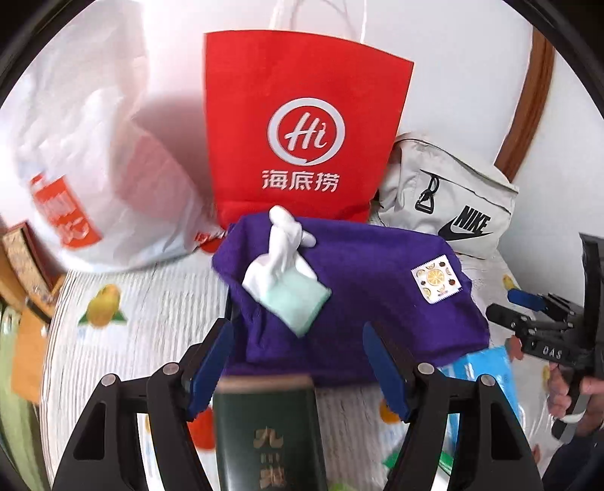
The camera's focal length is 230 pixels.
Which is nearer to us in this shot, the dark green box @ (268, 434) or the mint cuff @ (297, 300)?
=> the dark green box
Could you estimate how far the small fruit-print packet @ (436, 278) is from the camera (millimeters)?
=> 304 mm
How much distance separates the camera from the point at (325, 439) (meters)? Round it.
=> 0.18 m
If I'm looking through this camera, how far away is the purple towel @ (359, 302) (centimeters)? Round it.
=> 28 cm
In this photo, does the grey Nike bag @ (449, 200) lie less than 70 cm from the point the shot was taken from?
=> yes
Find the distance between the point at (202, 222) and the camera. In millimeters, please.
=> 312 mm
